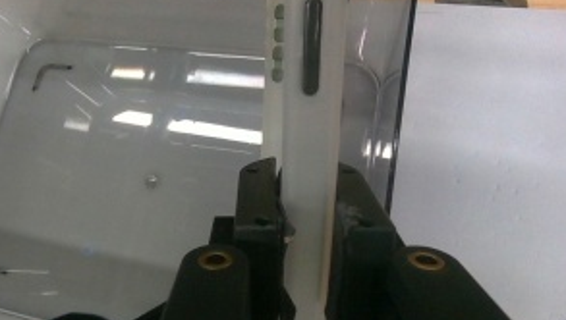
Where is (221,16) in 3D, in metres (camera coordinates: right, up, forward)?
(-0.037, 0.085, 0.249)

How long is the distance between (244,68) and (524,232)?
0.530 ft

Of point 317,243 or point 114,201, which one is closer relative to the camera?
point 317,243

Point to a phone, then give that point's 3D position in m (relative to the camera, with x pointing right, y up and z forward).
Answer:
(310,87), at (0.005, 0.013, 0.074)

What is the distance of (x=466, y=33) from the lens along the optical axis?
22.8 centimetres

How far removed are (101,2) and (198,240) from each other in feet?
0.551

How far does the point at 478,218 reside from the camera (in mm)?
201

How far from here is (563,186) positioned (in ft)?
0.658

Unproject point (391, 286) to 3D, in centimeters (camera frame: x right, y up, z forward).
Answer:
(1.8, -2.1, 7.2)

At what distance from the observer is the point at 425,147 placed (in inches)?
8.39

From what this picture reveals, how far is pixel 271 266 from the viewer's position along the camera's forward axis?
76 mm

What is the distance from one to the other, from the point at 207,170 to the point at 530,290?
6.35 inches

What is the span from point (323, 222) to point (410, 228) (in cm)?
13.4

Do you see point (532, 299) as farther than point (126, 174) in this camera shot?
No

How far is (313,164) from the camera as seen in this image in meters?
0.078

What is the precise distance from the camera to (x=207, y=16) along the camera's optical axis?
250mm

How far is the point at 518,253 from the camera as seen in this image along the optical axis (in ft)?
0.638

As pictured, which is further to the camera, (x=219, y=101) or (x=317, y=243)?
(x=219, y=101)
